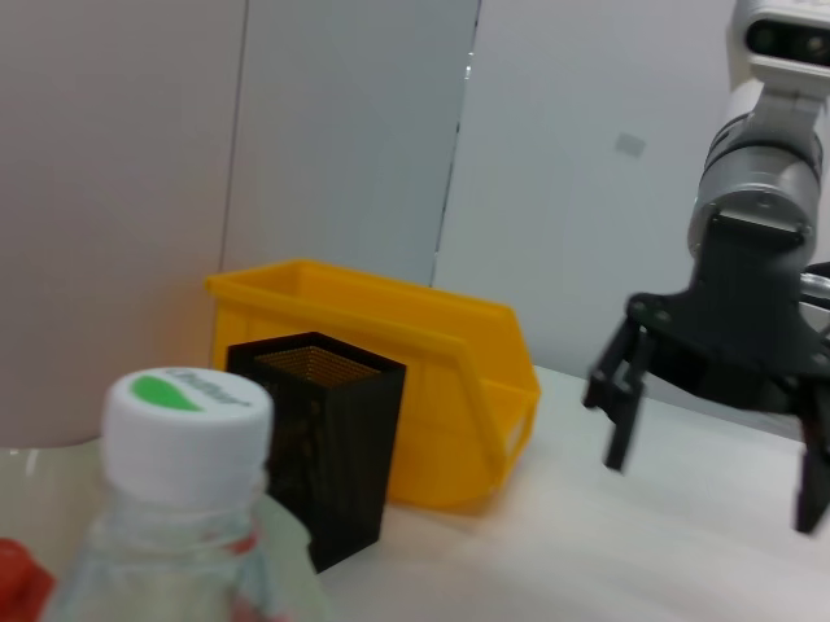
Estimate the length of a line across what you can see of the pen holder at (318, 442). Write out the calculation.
True span: about 13.0 cm
Edges: (304, 333), (375, 542)
Apparent span = sqrt((375 - 304)^2 + (542 - 333)^2) = 221 px
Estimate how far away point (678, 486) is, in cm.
63.3
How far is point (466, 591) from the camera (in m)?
0.43
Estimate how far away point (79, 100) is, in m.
0.46
